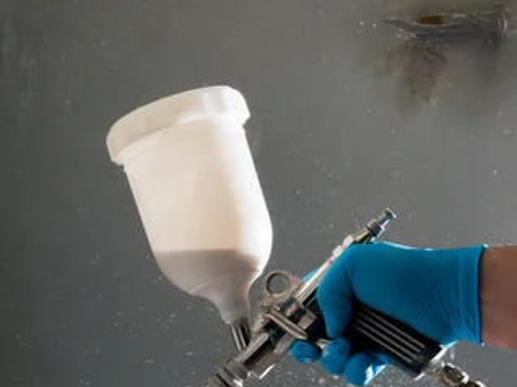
Let me know whether the gravity feed cup at pixel (199, 194) exceeds 0.07 m in width. Yes or no?
Yes.
will need to grip the blue latex glove at pixel (399, 296), how wide is it
Tell me briefly.
The breadth of the blue latex glove at pixel (399, 296) is about 0.09 m.
What's your best estimate of how long the cup lid at pixel (176, 116) is? Tell me briefly.
The physical length of the cup lid at pixel (176, 116) comes to roughly 0.10 m.
The gravity feed cup at pixel (199, 194), length end to end? Tell me briefly.
A ruler laid along the gravity feed cup at pixel (199, 194) would read about 0.18 m.
Say the depth of the cup lid at pixel (176, 116). Tell me briefly.
The distance between the lens and the cup lid at pixel (176, 116) is 1.33 m.
